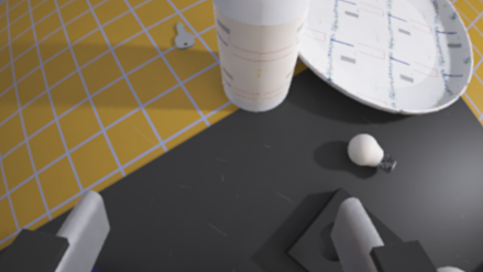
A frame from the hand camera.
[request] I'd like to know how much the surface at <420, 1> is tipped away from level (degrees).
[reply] 21
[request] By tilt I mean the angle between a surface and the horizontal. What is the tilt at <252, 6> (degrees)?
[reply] 90
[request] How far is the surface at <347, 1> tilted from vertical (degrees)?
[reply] 90
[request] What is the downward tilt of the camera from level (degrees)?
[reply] 69
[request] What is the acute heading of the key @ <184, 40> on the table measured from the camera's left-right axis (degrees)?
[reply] 73
